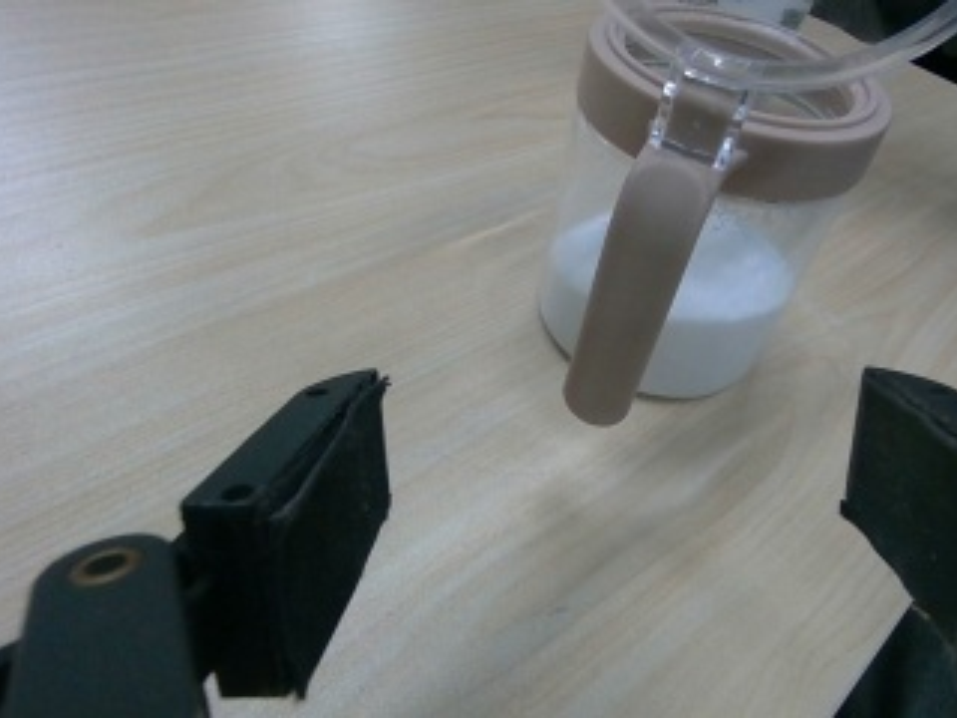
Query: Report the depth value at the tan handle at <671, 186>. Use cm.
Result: about 13.0 cm
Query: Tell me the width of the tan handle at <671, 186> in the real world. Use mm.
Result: about 18 mm
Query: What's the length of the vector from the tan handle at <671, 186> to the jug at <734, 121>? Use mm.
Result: about 18 mm
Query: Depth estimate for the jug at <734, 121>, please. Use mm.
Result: about 129 mm
